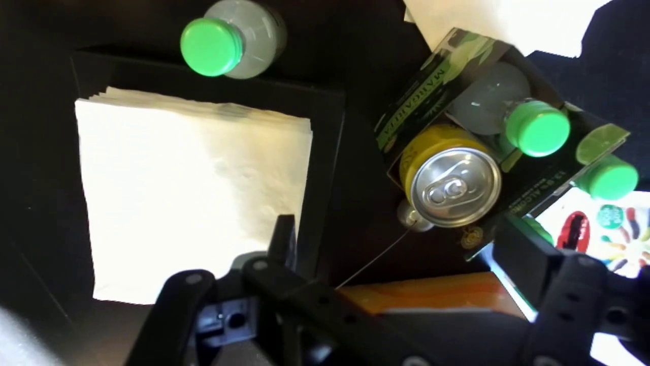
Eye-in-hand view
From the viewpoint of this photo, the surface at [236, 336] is 115 mm away.
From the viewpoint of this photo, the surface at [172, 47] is 326 mm away.
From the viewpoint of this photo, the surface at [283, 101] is 304 mm away.
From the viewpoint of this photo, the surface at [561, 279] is 101 mm away.
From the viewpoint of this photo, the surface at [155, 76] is 301 mm away.
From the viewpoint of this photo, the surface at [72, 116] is 352 mm away.
